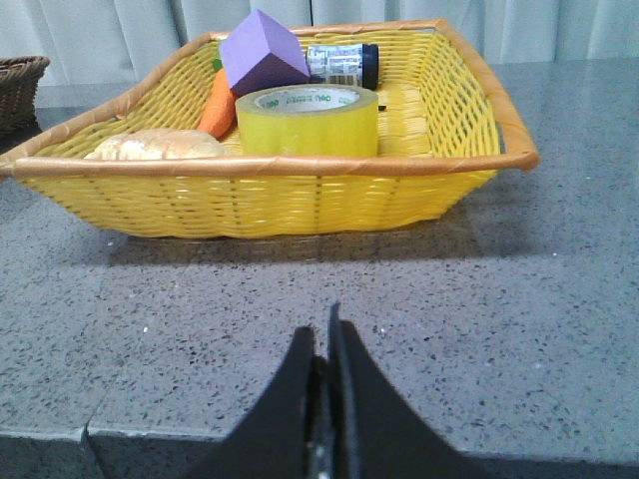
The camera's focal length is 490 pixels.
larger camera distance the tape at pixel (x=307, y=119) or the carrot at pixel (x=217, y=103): carrot
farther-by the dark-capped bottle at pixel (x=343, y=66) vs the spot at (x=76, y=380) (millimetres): 316
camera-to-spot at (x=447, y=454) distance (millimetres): 65
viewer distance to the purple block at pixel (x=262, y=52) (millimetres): 463
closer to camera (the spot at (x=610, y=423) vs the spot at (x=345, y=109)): spot at (x=610, y=423)
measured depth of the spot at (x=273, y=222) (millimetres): 296
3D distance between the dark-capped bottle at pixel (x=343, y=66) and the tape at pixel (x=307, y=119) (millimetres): 223
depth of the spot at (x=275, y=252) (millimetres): 298
